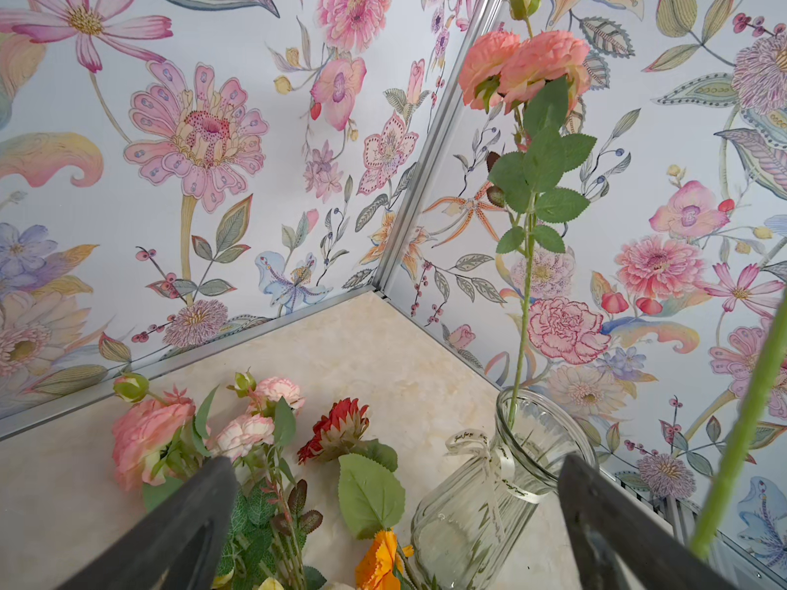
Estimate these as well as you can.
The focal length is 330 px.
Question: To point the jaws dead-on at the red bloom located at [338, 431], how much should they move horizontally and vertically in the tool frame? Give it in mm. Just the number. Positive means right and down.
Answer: (-70, 231)

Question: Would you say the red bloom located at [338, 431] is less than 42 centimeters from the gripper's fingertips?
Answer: yes

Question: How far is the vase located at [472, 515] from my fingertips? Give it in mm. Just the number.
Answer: 288

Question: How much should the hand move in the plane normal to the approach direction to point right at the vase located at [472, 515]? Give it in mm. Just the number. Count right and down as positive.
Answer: (73, 245)

